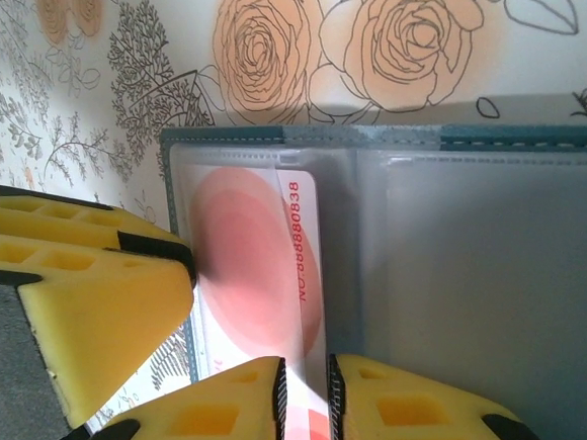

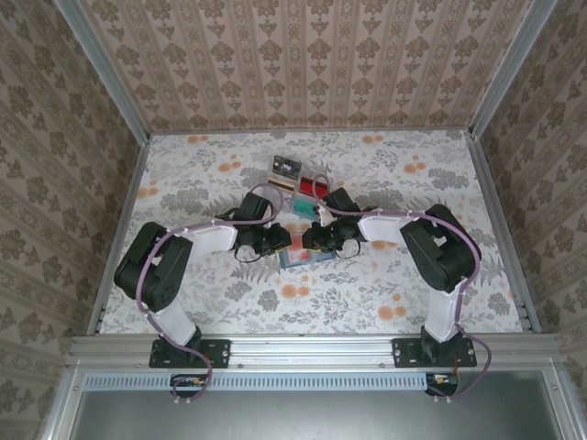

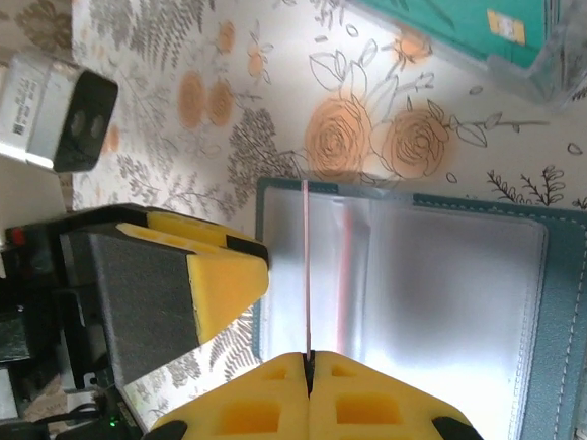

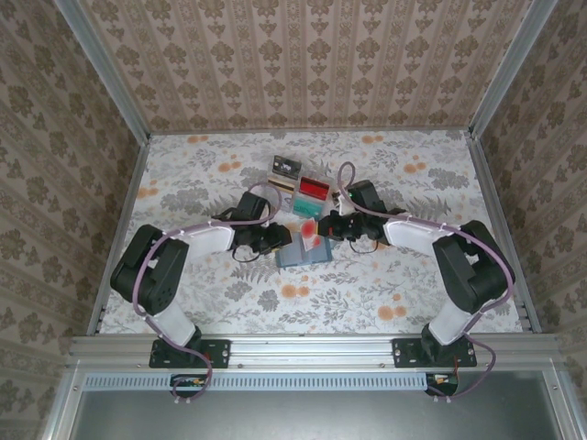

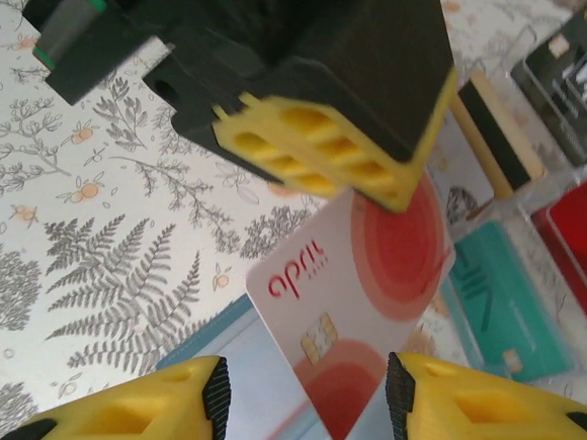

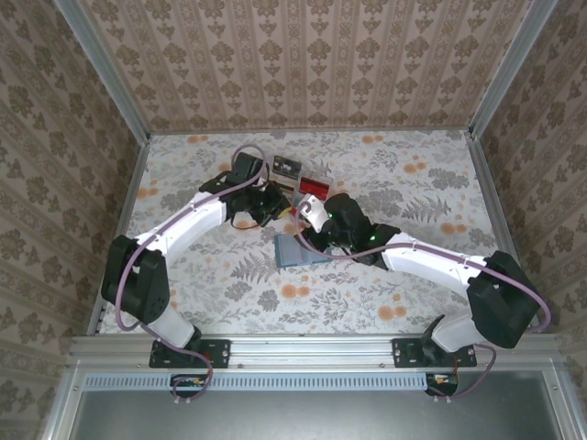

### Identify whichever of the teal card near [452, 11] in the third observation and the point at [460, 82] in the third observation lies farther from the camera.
the point at [460, 82] in the third observation

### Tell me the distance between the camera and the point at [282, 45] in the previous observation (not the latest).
approximately 6.6 cm

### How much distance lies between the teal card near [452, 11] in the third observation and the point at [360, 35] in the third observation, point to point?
approximately 6.2 cm

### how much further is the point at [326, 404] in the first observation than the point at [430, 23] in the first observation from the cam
approximately 2.1 cm

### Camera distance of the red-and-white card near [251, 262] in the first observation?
approximately 9.9 cm

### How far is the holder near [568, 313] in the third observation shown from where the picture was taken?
approximately 10.4 cm

